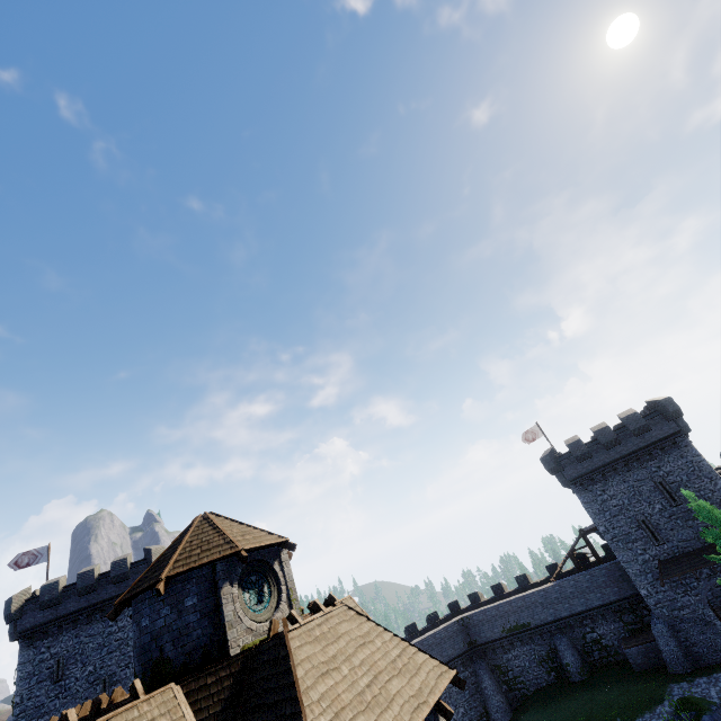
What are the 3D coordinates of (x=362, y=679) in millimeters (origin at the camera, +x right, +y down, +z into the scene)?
(47, 8970, 10125)

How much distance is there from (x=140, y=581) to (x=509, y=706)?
38815 mm

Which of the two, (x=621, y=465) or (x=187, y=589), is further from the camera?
(x=621, y=465)

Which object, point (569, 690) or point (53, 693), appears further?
point (569, 690)

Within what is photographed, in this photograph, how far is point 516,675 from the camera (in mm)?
34562

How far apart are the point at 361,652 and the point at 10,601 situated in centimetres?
3548

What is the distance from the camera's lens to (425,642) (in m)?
36.1

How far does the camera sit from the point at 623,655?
31.1 m

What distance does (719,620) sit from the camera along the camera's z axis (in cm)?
2688

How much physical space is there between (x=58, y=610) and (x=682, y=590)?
164ft

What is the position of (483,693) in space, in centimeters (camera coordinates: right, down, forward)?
(1178, 3180, 3444)

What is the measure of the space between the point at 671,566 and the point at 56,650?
1938 inches

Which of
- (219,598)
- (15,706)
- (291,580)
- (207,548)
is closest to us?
(219,598)

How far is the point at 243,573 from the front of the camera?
1291 cm

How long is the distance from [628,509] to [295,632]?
32224 millimetres

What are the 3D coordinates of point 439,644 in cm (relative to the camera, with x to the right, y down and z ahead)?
(797, 2853, 3616)

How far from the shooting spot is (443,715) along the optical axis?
10.7m

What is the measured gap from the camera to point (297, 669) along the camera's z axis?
31.0ft

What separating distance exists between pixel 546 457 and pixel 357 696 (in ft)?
99.3

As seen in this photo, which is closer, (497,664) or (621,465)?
(621,465)

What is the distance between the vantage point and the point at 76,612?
30.0 metres

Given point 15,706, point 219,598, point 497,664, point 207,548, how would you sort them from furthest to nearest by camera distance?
1. point 497,664
2. point 15,706
3. point 207,548
4. point 219,598

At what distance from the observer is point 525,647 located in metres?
34.8
